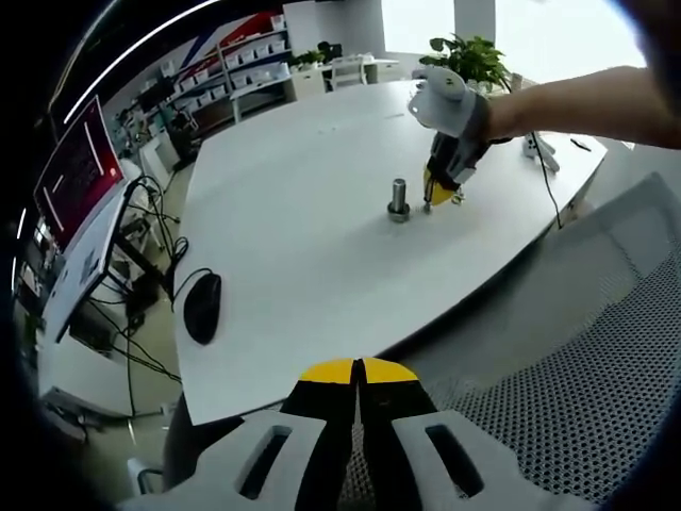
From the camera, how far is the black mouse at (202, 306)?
~26.9 centimeters
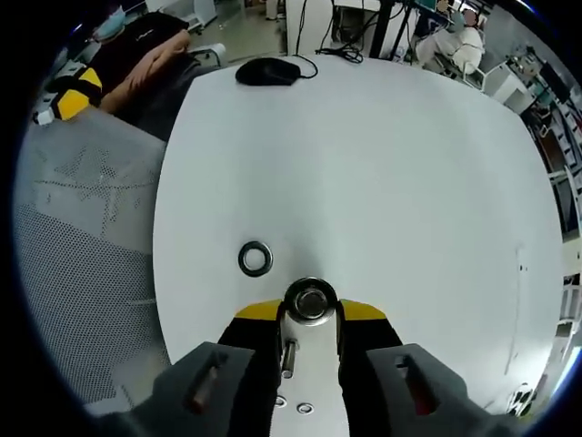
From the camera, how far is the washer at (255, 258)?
~18.9 centimeters
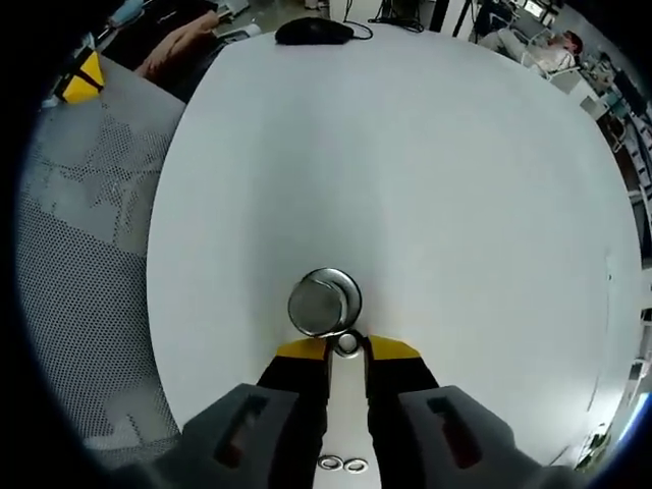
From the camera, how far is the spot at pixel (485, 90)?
~18.4 centimeters
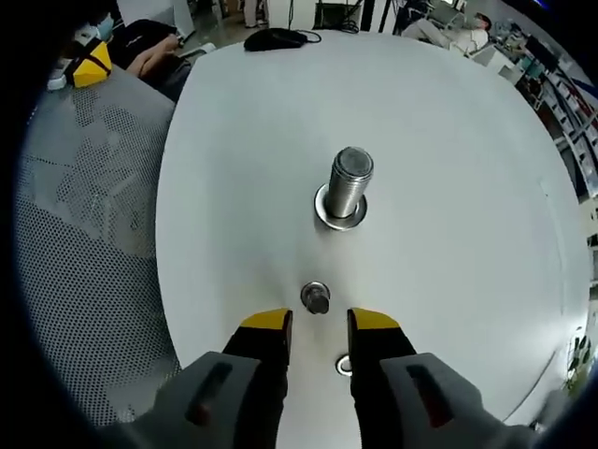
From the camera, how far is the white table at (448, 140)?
~18.1 centimeters
